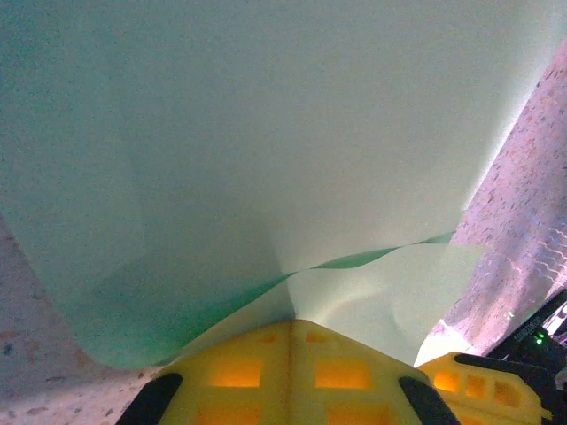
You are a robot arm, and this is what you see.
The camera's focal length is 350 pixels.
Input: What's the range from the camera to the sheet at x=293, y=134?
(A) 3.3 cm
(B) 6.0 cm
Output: (B) 6.0 cm
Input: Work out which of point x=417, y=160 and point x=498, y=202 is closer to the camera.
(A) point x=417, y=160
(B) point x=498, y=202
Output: (A) point x=417, y=160
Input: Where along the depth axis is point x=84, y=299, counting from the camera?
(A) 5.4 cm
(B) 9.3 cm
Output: (A) 5.4 cm
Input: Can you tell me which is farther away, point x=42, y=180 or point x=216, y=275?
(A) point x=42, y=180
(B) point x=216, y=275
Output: (B) point x=216, y=275
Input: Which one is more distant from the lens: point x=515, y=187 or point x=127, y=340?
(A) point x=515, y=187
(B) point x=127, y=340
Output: (A) point x=515, y=187
